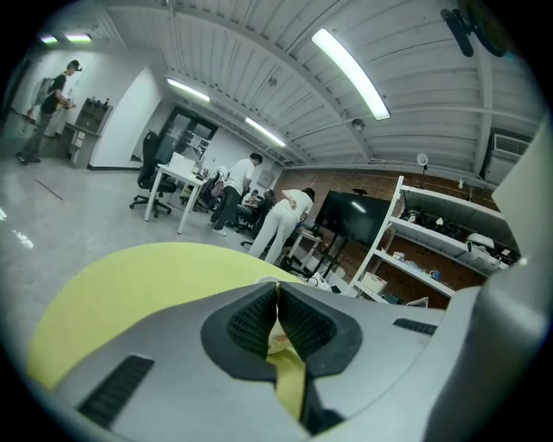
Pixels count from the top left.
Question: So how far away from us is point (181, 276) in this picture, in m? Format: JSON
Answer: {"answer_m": 0.2}

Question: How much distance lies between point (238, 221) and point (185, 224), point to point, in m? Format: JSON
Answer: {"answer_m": 1.5}

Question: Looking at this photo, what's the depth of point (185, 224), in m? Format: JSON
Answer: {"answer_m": 2.1}

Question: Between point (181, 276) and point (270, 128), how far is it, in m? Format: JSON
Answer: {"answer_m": 4.5}

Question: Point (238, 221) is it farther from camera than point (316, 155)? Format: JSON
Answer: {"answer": false}

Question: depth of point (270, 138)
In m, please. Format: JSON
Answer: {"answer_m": 4.4}

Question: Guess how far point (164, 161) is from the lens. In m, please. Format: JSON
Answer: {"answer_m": 3.8}

